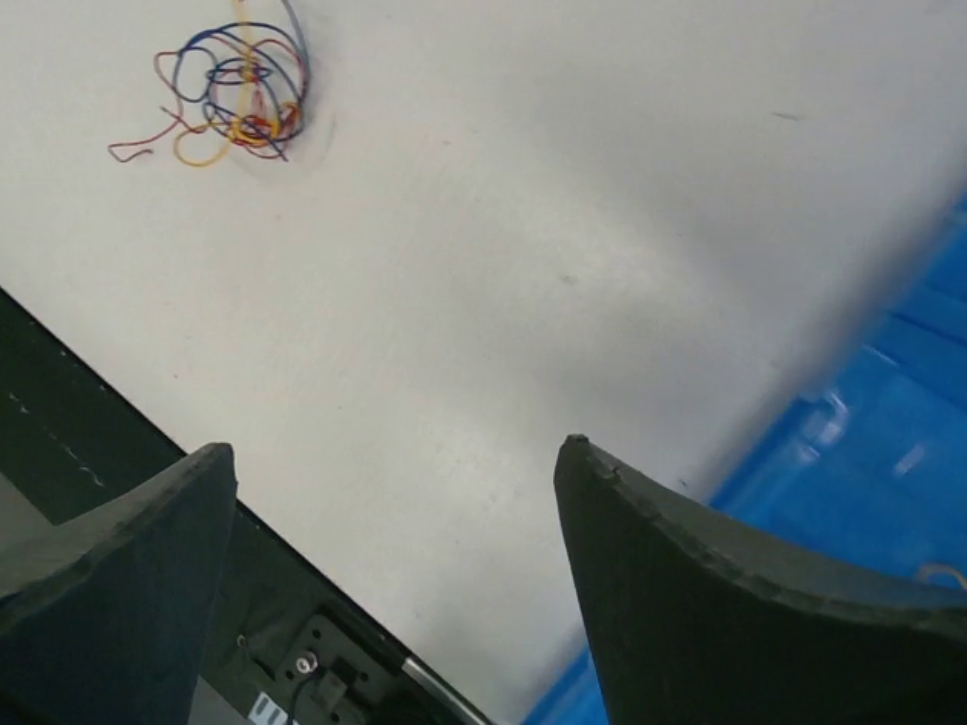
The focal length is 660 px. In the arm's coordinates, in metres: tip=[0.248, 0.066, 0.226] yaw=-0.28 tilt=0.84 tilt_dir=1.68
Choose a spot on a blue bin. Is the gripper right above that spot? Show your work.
Blue bin: at (866, 478)
Where the gripper would land: (556, 356)
Offset right in the picture ≈ 0.142 m
Offset up in the picture ≈ -0.051 m
Picture right, in the arm's axes = (cos(yaw), sin(yaw)) = (cos(-0.28), sin(-0.28)) = (0.961, -0.276)
Picture up, in the arm's axes = (-sin(yaw), cos(yaw)) = (0.276, 0.961)
Move = offset right × picture right + offset up × picture up = 0.142 × (0.961, -0.276) + (-0.051) × (0.276, 0.961) = (0.122, -0.088) m
New position = tip + move = (0.248, 0.066) + (0.122, -0.088) = (0.370, -0.022) m
Length of the move = √(0.122² + (-0.088)²) = 0.150 m
Lined up (within 0.02 m)? 0.150 ≥ 0.02, so no
